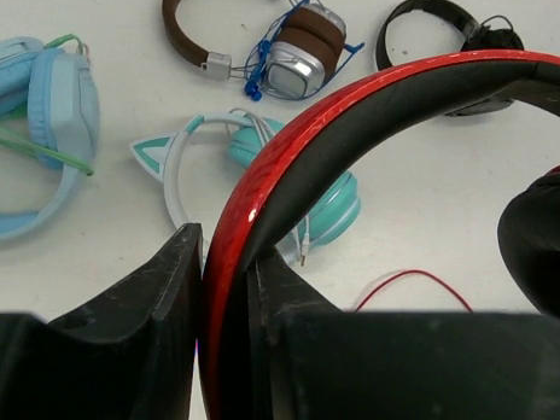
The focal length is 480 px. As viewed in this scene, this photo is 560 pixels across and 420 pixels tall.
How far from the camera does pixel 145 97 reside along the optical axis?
523 mm

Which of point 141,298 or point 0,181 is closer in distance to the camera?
point 141,298

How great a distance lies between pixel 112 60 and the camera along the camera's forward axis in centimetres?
52.4

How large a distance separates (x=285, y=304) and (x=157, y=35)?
1.737ft

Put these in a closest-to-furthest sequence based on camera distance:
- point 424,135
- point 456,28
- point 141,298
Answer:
point 141,298, point 424,135, point 456,28

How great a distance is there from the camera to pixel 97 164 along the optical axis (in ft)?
1.628

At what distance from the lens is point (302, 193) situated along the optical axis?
11.9 cm

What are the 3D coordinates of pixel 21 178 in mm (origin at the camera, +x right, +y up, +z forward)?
(-273, 33, 476)

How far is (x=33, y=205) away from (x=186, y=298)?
455 millimetres

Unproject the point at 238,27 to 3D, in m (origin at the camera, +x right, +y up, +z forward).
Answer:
(-0.051, 0.223, 0.564)

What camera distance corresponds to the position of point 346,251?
530 mm

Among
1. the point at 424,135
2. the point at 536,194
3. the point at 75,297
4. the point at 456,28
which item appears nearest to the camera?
the point at 536,194

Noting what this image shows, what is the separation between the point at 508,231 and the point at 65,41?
0.444m

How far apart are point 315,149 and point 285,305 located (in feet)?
0.157

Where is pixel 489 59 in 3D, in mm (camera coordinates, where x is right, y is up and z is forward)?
(56, 40, 129)

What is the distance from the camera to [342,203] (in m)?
0.459

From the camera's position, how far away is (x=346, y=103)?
4.79 inches

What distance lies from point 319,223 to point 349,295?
0.106 m

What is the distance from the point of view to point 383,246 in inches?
21.26

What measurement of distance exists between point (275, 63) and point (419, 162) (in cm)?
20.9

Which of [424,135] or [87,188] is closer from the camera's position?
[87,188]

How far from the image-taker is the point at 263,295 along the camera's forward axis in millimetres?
90
